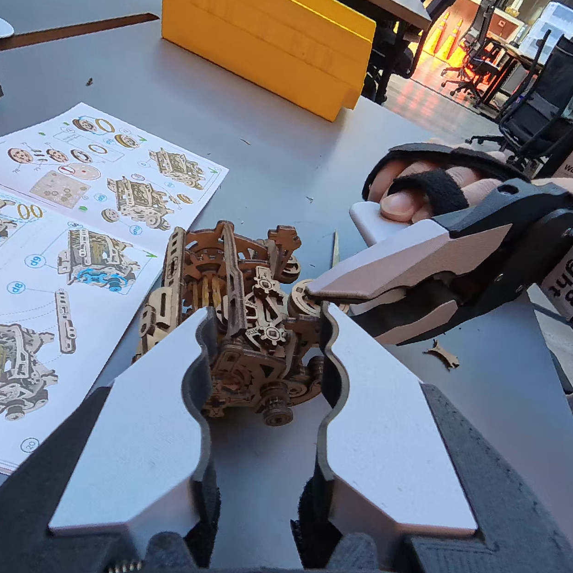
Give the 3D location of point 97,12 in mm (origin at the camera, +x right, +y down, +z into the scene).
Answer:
(-251, -350, 540)

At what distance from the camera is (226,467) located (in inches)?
6.46

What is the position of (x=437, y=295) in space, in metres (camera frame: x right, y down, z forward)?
(0.081, 0.008, 0.207)

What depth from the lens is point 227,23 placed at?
0.537 metres

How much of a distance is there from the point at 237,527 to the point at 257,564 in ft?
0.055

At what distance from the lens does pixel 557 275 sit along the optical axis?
0.749ft

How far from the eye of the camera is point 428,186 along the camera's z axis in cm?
19.4

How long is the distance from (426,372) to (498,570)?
0.228 metres

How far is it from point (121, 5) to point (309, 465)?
0.689 metres

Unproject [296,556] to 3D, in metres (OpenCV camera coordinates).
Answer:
(0.004, 0.120, 0.146)

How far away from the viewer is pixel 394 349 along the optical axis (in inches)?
10.78

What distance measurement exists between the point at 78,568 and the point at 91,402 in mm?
40

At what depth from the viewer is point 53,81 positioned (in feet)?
1.195

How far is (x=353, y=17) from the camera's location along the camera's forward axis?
679 mm

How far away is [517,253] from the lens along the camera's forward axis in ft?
0.657

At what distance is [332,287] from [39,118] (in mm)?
298

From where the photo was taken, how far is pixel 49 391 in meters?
0.160

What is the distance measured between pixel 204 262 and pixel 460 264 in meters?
0.123
